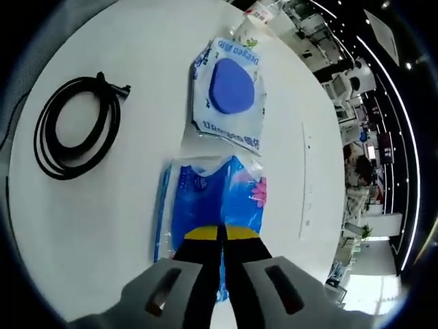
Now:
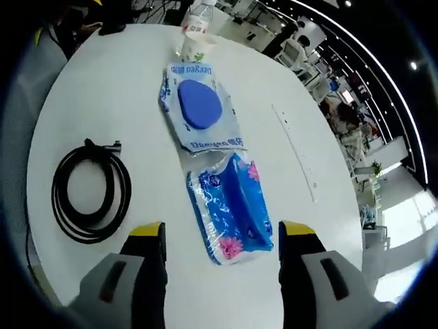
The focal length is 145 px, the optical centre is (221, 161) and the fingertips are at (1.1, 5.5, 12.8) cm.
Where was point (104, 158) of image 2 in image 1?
[106, 96]
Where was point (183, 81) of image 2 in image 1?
[224, 58]
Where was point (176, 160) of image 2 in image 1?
[179, 132]
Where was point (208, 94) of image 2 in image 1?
[245, 82]
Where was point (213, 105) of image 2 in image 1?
[244, 95]
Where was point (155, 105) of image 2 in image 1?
[186, 67]
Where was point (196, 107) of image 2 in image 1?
[226, 89]
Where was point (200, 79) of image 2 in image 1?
[244, 65]
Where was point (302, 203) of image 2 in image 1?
[289, 235]
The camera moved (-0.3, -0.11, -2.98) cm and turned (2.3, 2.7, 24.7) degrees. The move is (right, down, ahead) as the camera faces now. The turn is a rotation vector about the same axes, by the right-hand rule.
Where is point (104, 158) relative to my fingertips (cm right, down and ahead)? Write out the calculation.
In image 1: (106, 96)
Lens distortion: too large to triangulate
Depth by eye: about 13.0 cm
Right of the camera: about -13.9 cm
Down from the camera: about -0.4 cm
Offset = (right, down, depth) - fingertips = (-13.9, -0.4, 13.0) - (1.1, 5.5, 12.8) = (-15.0, -5.9, 0.2) cm
Between the fingers? no
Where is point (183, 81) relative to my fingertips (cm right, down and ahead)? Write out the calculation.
In image 1: (224, 58)
Lens distortion: too large to triangulate
Depth by eye: about 23.7 cm
Right of the camera: about -7.3 cm
Down from the camera: about -15.0 cm
Offset = (right, down, depth) - fingertips = (-7.3, -15.0, 23.7) - (1.1, 5.5, 12.8) = (-8.4, -20.5, 10.9) cm
Between the fingers? no
